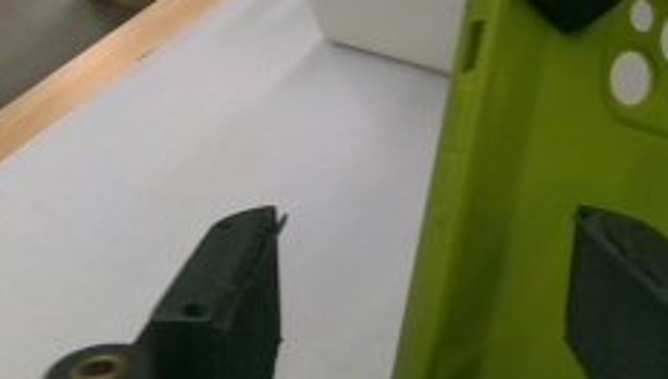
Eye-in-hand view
nearer to lens (the point at column 334, row 357 / the point at column 438, row 76): The point at column 334, row 357
depth of the point at column 452, row 293: 0.131 meters
more remote of the point at column 128, row 305 and the point at column 209, row 24: The point at column 209, row 24
camera-to-point at column 218, row 253 distance: 0.090 meters
straight-line distance the point at column 218, row 253 to the point at column 128, row 305: 0.229 meters
